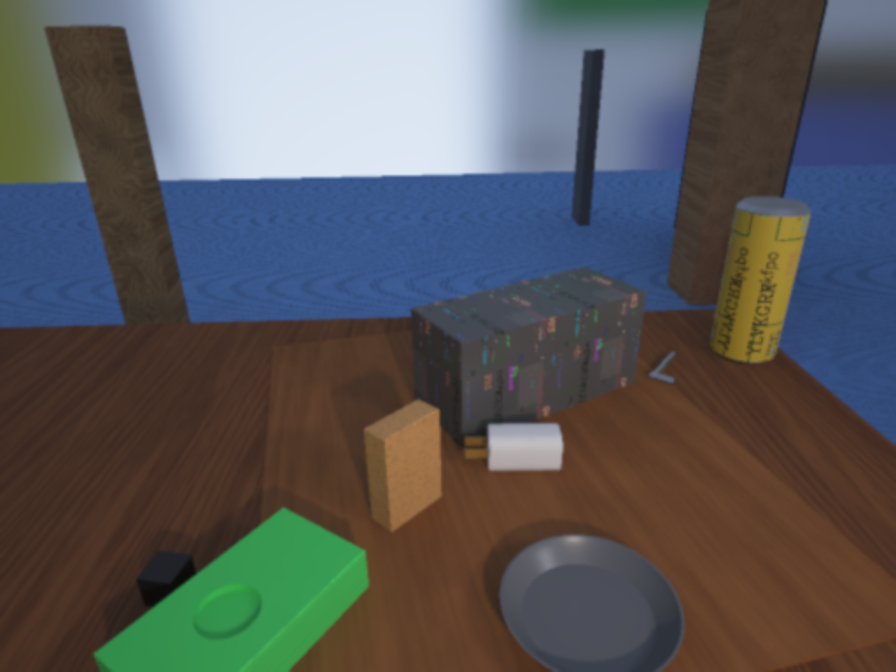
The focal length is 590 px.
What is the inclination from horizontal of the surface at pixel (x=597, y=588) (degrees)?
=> 0°
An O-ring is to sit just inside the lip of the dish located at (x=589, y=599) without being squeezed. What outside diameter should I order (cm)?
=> 8.0 centimetres
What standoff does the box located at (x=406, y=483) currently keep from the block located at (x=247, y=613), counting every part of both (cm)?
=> 3.5 centimetres
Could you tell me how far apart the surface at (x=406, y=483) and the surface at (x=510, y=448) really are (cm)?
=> 7.3 centimetres
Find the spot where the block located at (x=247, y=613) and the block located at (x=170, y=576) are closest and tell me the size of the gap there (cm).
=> 1.4 centimetres
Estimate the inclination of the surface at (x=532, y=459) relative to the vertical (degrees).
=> 2°
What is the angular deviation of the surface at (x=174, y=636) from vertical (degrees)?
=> 90°
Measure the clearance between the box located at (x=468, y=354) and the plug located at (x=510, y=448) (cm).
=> 0.9 centimetres
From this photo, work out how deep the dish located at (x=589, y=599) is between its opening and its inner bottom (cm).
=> 1.0 centimetres
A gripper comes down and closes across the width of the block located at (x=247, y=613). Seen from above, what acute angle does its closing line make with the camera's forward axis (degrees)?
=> 57°
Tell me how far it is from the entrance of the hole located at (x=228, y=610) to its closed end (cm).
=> 0.4 centimetres
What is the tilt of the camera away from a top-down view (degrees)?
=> 65°
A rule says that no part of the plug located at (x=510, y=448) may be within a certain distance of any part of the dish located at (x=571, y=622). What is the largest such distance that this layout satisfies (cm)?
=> 6.5 centimetres
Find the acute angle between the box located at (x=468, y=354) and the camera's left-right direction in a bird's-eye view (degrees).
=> 31°
